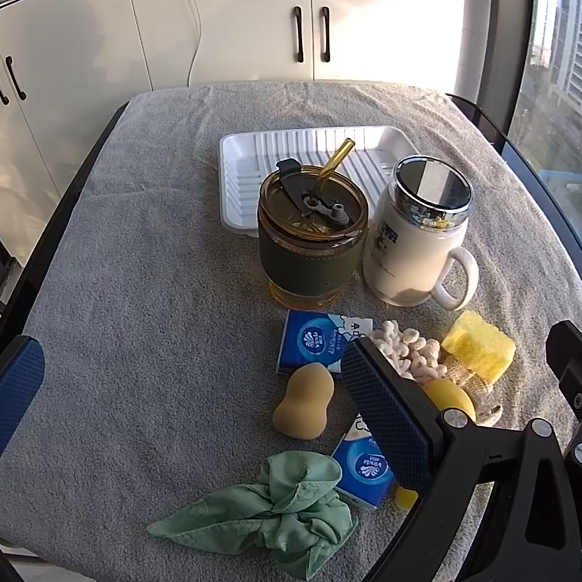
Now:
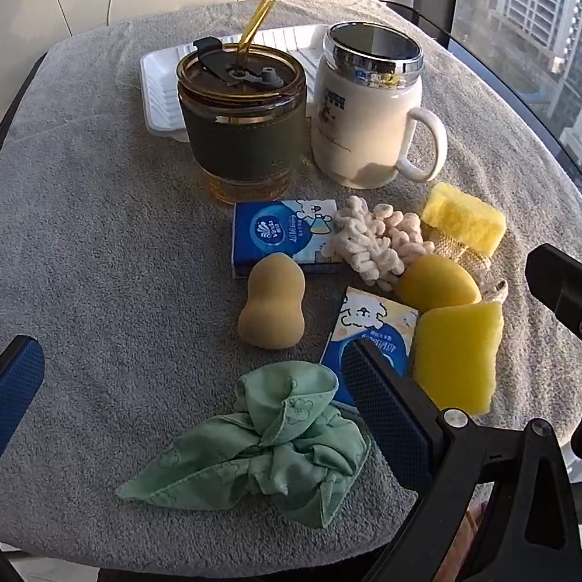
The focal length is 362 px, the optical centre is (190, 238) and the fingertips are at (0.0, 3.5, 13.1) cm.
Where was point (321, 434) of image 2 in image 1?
[320, 510]
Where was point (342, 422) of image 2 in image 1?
[338, 504]
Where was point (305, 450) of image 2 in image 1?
[305, 521]
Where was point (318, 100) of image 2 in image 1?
[375, 227]
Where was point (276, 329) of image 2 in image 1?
[302, 425]
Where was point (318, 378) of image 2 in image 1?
[327, 469]
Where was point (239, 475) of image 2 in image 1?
[251, 531]
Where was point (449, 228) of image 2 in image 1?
[462, 356]
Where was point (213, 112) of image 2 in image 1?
[284, 239]
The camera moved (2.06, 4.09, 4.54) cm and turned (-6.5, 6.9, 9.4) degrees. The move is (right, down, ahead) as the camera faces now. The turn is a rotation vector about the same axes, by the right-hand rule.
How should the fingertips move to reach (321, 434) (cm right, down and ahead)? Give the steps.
Same point in image 1: (320, 510)
Lens distortion: too large to triangulate
Depth ≈ 14.8 cm
Right of the camera ≈ 6.3 cm
Down from the camera ≈ 9.5 cm
Offset = (right, down, depth) − fingertips = (6.3, 9.5, 14.8) − (0.0, 3.5, 13.1) = (6.3, 6.0, 1.7) cm
Would the fingertips close on that exact spot? no
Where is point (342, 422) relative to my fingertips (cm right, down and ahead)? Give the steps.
Same point in image 1: (338, 504)
Lens distortion: too large to triangulate
Depth ≈ 15.3 cm
Right of the camera ≈ 7.6 cm
Down from the camera ≈ 9.3 cm
Offset = (right, down, depth) − fingertips = (7.6, 9.3, 15.3) − (0.0, 3.5, 13.1) = (7.6, 5.8, 2.2) cm
Would the fingertips close on that exact spot? no
